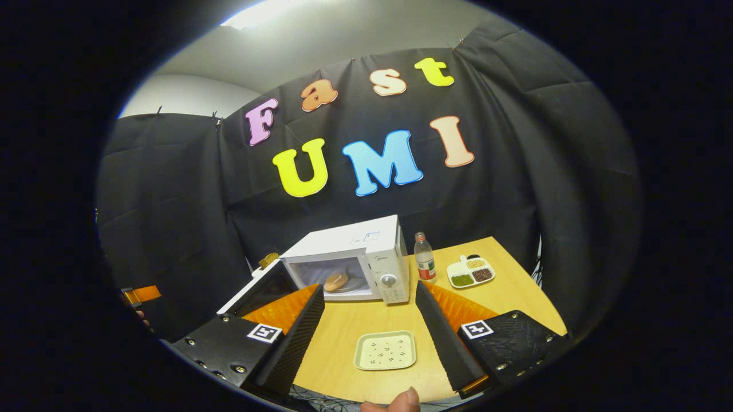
Query: i need the depth for the bottle @ column 424, row 257
A) 30.7 inches
B) 14.5 inches
C) 21.1 inches
Result: C
Query: please estimate depth for the microwave @ column 366, row 246
A) 19.1 inches
B) 5.8 inches
C) 34.7 inches
D) 10.5 inches
Result: A
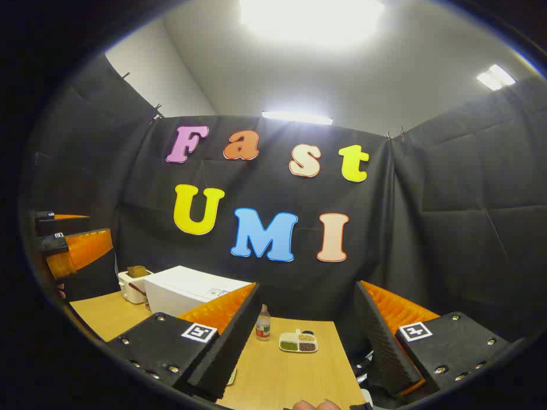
Query: i need the depth for the bottle @ column 262, row 324
A) 11.1 inches
B) 93.9 inches
C) 22.7 inches
D) 46.1 inches
Result: C
Query: please estimate depth for the spot at column 367, row 151
A) 72.9 inches
B) 42.4 inches
Result: B
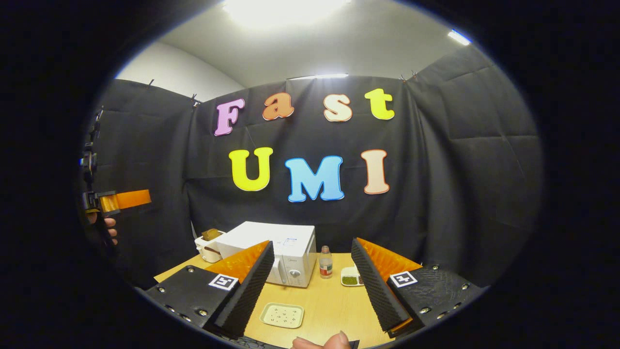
Query: i need the depth for the small bottle @ column 326, row 264
A) 21.9 inches
B) 15.5 inches
Result: A
Query: please estimate depth for the spot at column 331, row 214
A) 50.1 inches
B) 35.3 inches
C) 24.8 inches
Result: B
